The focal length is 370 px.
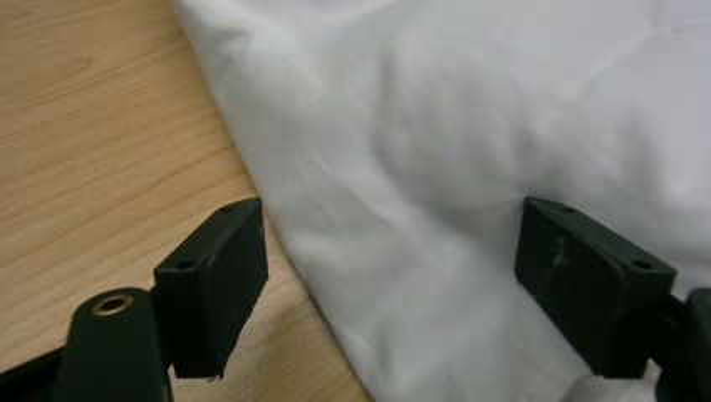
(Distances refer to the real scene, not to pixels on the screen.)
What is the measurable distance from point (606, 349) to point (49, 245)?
0.520ft

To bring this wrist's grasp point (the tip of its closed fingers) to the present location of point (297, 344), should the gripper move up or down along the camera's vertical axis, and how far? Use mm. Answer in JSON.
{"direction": "down", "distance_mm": 35}

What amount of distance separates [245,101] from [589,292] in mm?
119

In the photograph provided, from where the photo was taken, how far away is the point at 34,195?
0.13m

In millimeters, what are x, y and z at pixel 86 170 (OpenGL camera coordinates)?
(-105, 12, -141)

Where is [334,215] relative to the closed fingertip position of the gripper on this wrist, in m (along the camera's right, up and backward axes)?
(-0.016, 0.004, 0.010)

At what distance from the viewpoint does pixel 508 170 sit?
94mm

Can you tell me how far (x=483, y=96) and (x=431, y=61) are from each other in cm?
2.0

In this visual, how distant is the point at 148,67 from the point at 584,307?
206 mm

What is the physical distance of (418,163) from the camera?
0.324ft

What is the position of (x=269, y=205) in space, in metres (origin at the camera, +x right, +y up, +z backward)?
(-0.029, -0.001, -0.121)

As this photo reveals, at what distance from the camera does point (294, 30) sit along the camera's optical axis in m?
0.14

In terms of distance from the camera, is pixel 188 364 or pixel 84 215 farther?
pixel 84 215

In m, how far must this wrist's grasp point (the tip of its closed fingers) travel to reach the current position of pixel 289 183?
0.03

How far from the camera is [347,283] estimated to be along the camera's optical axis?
97 millimetres

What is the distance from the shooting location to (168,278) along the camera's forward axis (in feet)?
0.21

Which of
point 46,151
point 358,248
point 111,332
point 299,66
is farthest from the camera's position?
point 46,151

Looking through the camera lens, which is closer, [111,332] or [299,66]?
[111,332]

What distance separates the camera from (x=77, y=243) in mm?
121

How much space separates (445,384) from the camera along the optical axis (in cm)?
8.6

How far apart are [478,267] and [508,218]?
0.01 meters

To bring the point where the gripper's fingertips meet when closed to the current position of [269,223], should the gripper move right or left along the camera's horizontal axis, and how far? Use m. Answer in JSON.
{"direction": "left", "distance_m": 0.038}

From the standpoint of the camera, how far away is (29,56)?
7.24 inches

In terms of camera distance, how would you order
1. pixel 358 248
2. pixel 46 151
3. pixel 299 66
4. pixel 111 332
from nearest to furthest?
pixel 111 332
pixel 358 248
pixel 299 66
pixel 46 151

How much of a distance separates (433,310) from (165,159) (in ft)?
0.39

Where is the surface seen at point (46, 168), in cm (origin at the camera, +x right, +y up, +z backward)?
(-12.1, 1.3, -14.1)

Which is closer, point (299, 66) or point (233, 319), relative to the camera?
point (233, 319)
